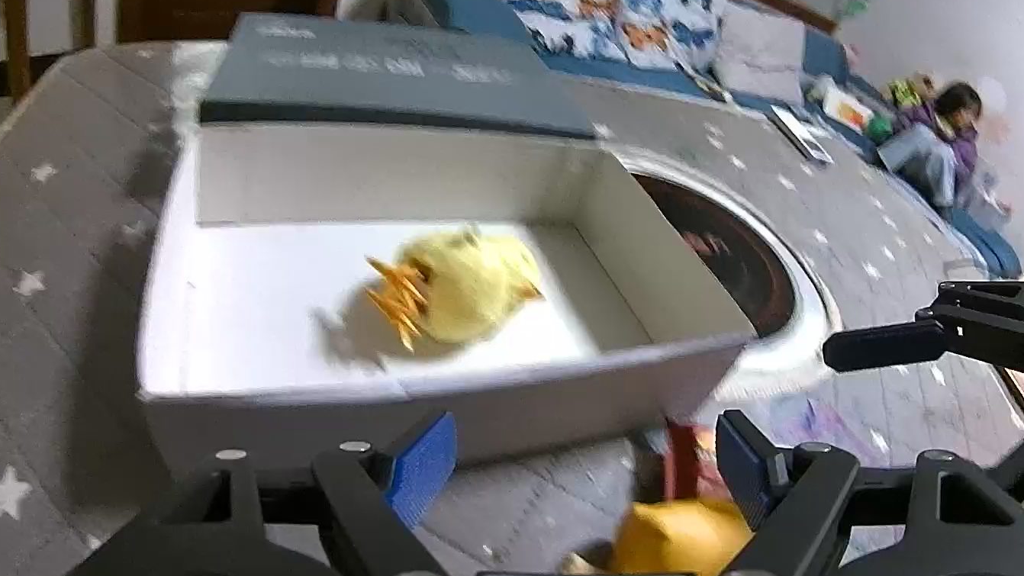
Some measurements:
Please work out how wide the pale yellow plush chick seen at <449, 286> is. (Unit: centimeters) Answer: My estimate is 5.5 centimeters.
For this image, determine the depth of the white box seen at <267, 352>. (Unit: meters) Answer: It's about 0.245 meters away.
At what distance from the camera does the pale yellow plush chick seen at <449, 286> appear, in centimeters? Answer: The depth is 27.0 centimeters.
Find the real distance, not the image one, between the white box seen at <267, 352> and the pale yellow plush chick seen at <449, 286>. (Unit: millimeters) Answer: It comes to 98 millimeters.
